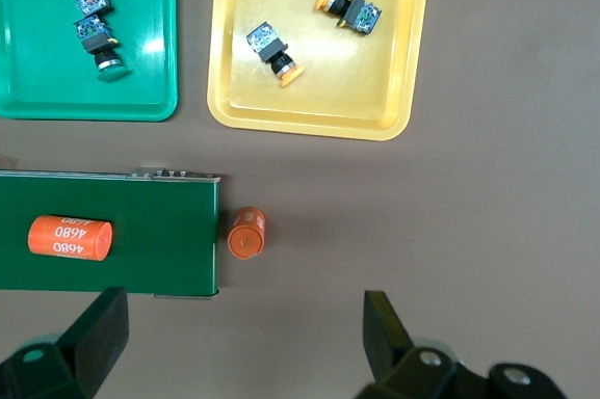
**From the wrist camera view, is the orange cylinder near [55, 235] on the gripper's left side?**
yes

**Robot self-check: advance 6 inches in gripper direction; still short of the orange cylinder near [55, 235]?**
yes

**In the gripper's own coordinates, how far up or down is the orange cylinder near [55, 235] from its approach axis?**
down: 2.9 inches

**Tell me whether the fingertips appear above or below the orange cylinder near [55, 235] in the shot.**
below

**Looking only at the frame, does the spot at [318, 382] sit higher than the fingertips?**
no

